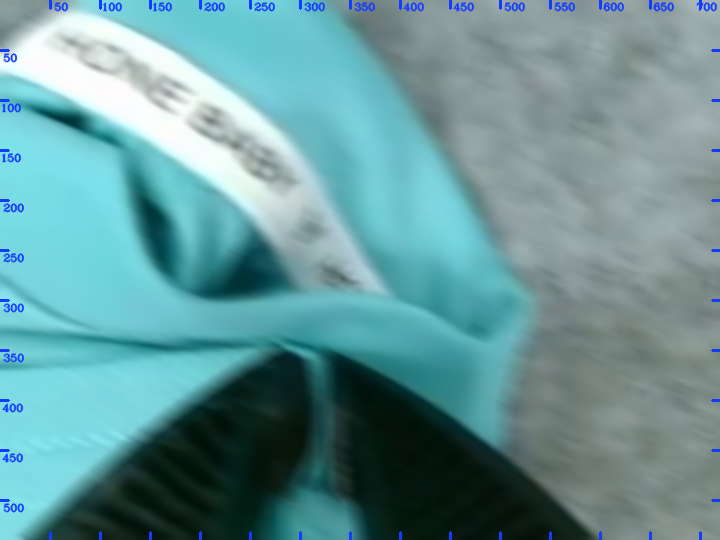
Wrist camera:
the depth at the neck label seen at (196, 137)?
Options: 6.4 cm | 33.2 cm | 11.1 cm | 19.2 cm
11.1 cm
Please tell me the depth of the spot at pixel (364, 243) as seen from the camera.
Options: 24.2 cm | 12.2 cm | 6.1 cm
12.2 cm
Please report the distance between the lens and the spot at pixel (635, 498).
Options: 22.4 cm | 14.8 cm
14.8 cm
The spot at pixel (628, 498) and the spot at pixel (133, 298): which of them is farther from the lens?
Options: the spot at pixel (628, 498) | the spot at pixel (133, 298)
the spot at pixel (628, 498)
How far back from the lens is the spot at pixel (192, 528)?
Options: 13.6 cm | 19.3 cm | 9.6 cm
9.6 cm
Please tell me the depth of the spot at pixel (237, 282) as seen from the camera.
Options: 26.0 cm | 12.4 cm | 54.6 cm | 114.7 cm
12.4 cm
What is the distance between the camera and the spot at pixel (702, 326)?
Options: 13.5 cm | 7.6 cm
13.5 cm
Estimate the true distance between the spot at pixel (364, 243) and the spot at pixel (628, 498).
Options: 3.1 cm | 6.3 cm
6.3 cm
